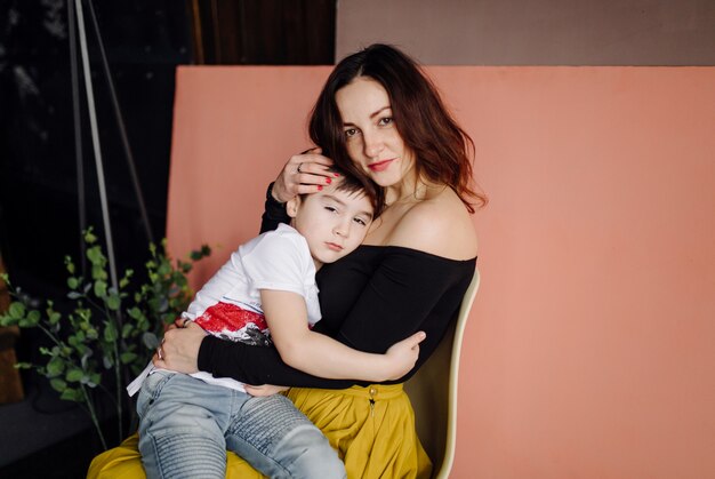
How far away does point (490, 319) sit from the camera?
2.04 m

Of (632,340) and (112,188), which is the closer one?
(632,340)

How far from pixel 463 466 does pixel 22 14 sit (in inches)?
129

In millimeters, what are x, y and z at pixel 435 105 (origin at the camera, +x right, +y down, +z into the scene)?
(200, -341, 1441)

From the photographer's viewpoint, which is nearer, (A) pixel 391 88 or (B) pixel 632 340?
(A) pixel 391 88

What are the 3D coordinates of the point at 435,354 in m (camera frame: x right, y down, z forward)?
(0.20, 0.30, 1.48)

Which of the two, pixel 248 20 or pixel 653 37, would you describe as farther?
pixel 248 20

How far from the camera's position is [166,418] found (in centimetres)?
125

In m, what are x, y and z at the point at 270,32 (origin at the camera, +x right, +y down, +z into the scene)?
(-0.43, -1.03, 2.81)

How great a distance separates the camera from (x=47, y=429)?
2.72m

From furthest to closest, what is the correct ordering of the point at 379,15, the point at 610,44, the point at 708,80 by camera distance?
the point at 379,15, the point at 610,44, the point at 708,80

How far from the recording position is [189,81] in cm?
258

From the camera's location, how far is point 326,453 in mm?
1237

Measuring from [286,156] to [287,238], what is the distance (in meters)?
1.11

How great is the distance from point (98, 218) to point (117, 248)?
0.72ft

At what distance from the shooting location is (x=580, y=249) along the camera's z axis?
1877 mm

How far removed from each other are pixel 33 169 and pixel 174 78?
4.05 ft

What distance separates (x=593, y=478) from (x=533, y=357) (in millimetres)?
463

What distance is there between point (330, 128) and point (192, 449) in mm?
853

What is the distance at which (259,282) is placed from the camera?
1265 mm

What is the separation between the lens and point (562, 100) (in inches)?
73.0

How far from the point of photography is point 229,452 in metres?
1.32

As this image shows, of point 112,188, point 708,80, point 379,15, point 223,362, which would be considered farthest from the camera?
point 112,188
